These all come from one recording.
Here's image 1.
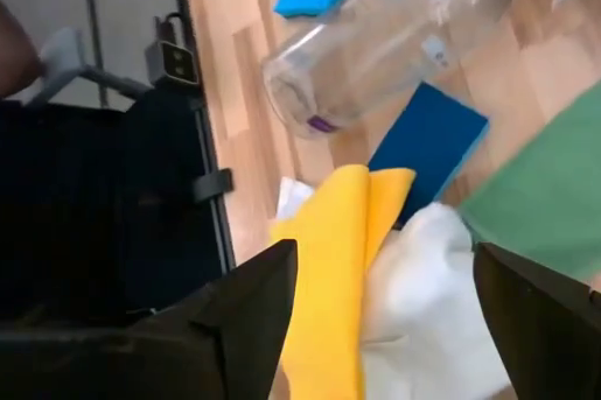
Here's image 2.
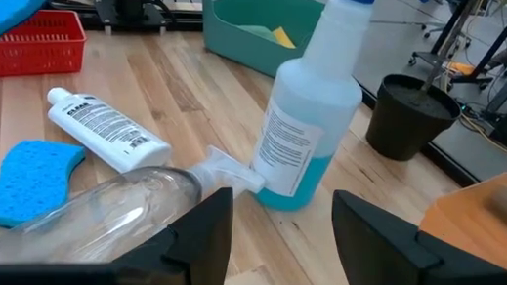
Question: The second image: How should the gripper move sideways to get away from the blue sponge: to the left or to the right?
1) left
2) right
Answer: 2) right

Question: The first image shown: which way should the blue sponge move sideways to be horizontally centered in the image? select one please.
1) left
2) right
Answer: 1) left

